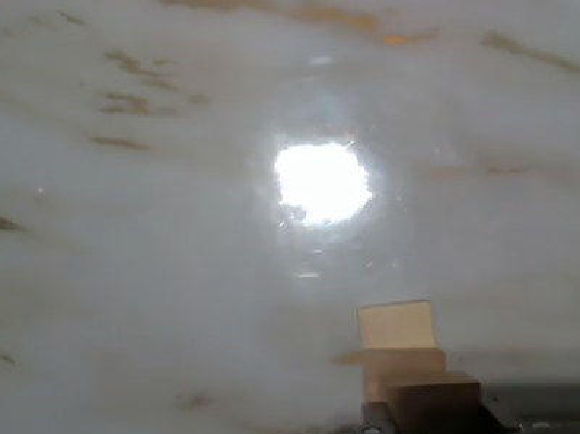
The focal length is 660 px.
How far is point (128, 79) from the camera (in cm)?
30.6
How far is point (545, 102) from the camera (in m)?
0.291
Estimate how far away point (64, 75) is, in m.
0.309
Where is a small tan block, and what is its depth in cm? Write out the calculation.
Position in the image: (395, 325)
Opposite edges: (360, 326), (432, 324)
Size in the image = sqrt((432 - 360)**2 + (326 - 324)**2) = 72 px
Physical size ~ 3.2 cm
Distance from the camera = focal length * physical size / size in the image = 660 * 3.2 / 72 = 29.3 cm
